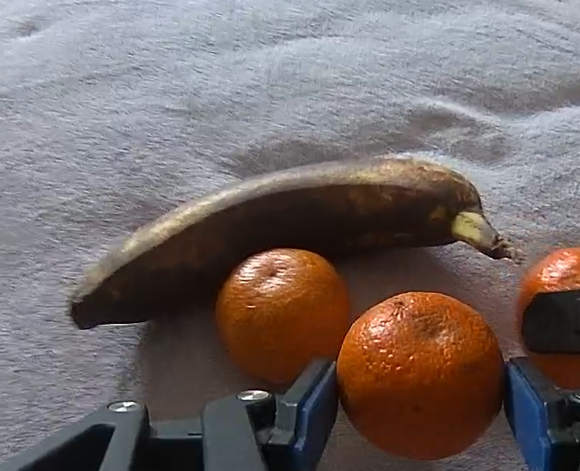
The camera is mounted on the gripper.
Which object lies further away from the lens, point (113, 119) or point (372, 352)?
Point (113, 119).

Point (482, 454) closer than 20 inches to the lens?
Yep

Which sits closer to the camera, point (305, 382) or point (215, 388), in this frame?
Point (305, 382).

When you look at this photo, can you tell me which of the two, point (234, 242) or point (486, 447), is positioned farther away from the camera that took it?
Point (234, 242) is the farther one.

